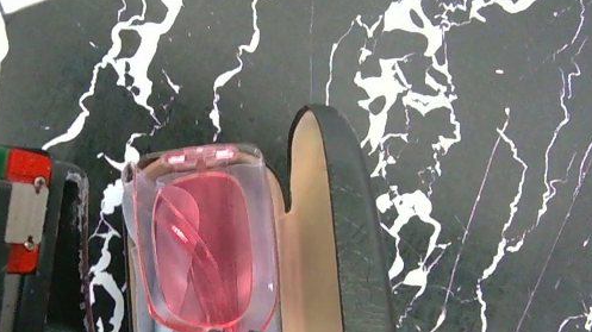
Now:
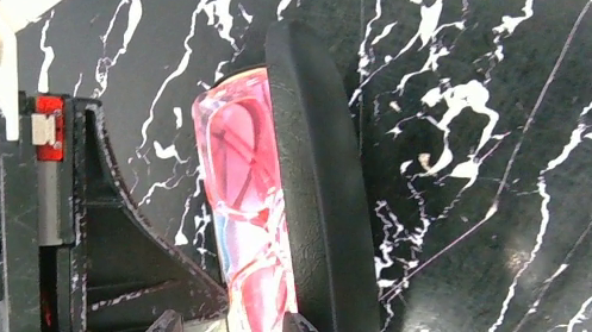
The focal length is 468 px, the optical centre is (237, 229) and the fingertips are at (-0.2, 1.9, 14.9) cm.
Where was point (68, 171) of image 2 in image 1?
[40, 295]
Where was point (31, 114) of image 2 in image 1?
[10, 184]
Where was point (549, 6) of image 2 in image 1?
[472, 134]
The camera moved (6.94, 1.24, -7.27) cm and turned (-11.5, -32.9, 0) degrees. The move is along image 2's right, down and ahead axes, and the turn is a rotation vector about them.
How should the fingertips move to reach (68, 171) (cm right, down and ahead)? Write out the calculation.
In image 1: (40, 295)
Lens distortion: small
Without the rotation = (40, 295) rotated by (11.5, 32.9, 0) degrees = (321, 197)
Parallax in x = 321 - 68 = 253 px
Pixels from centre = 321 - 237 = 84 px
Depth = (focal length · move right - pixels from centre · move ahead) / parallax = (468 · 6.94 - 84 · (-7.27)) / 253 = (3247.92 - (-610.68)) / 253 = 3858.6 / 253 = 15.3 cm
Right of the camera = (x - centre x) · depth / focal length = (68 - 237) · 15.3 / 468 = -5.5 cm
Down from the camera = (y - centre y) · depth / focal length = (171 - 229) · 15.3 / 468 = -1.9 cm
From the fingertips = (right, down, depth) - fingertips = (-5.5, -1.9, 15.3) - (-0.2, 1.9, 14.9) = (-5.3, -3.8, 0.4) cm
Between the fingers? no
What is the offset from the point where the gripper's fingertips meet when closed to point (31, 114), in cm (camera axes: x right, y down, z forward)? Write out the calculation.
In image 1: (10, 184)
Lens distortion: small
Without the rotation = (10, 184) rotated by (11.5, 32.9, 0) degrees = (293, 93)
Parallax in x = 293 - 31 = 262 px
Pixels from centre = 293 - 237 = 56 px
Depth = (focal length · move right - pixels from centre · move ahead) / parallax = (468 · 6.94 - 56 · (-7.27)) / 262 = (3247.92 - (-407.12)) / 262 = 3655.04 / 262 = 14.0 cm
Right of the camera = (x - centre x) · depth / focal length = (31 - 237) · 14.0 / 468 = -6.2 cm
Down from the camera = (y - centre y) · depth / focal length = (114 - 229) · 14.0 / 468 = -3.4 cm
From the fingertips = (right, down, depth) - fingertips = (-6.2, -3.4, 14.0) - (-0.2, 1.9, 14.9) = (-6.0, -5.3, -0.9) cm
Between the fingers? no
